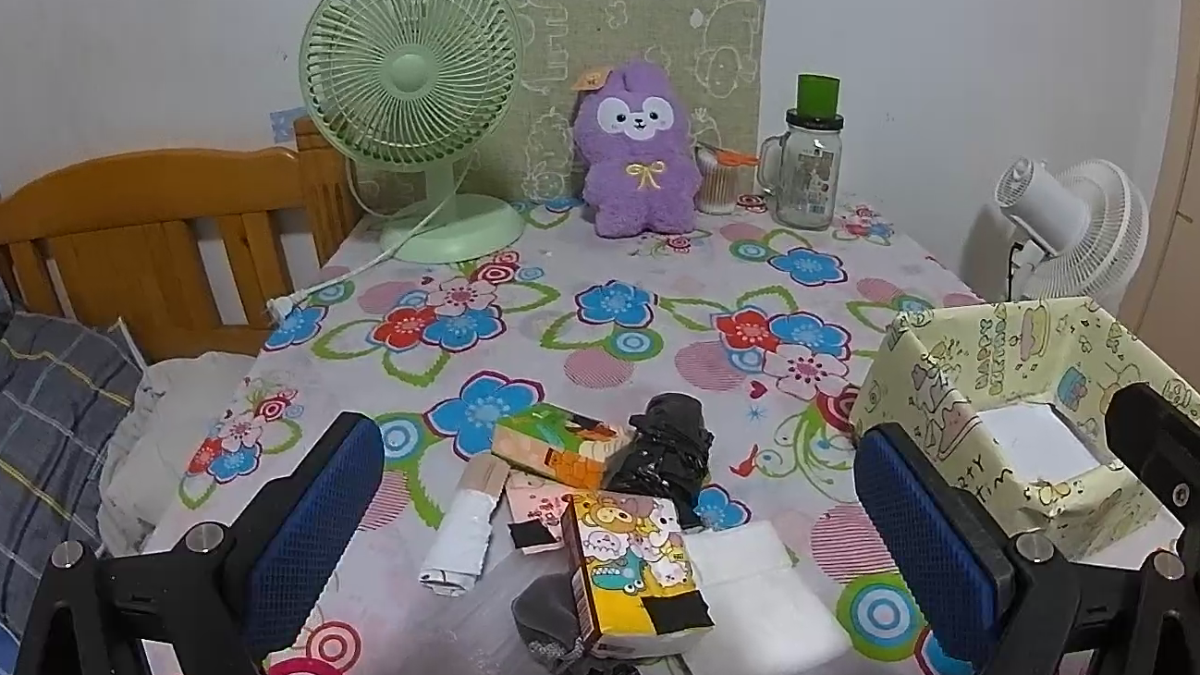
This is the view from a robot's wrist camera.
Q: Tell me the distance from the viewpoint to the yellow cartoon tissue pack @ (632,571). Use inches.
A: It's 8.1 in away.
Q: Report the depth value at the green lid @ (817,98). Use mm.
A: The green lid @ (817,98) sits about 628 mm away.
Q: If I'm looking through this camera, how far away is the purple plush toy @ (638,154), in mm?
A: Around 646 mm.
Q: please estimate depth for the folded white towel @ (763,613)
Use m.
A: Roughly 0.217 m from the viewpoint.
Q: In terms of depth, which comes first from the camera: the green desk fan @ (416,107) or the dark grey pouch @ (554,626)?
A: The dark grey pouch is closer.
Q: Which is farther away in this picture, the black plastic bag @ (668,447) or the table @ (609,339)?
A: It would be the table.
